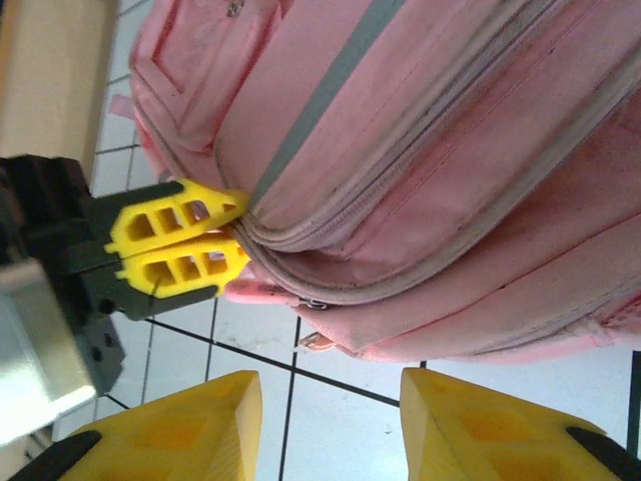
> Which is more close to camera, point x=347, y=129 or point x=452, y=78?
Point x=452, y=78
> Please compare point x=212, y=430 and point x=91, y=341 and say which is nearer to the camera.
Point x=212, y=430
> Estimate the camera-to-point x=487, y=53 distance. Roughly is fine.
About 134 mm
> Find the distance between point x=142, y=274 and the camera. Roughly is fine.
About 162 mm
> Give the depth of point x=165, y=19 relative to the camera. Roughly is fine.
About 312 mm
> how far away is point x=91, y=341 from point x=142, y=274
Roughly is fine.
About 31 mm
